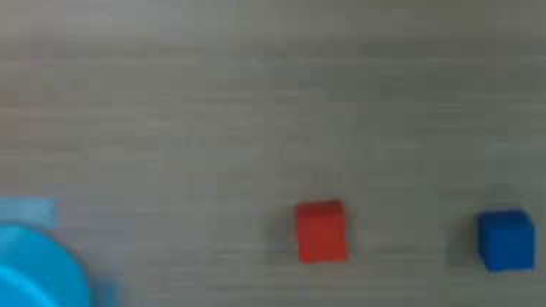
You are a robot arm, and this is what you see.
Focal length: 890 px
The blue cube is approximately 0.028 m in width.
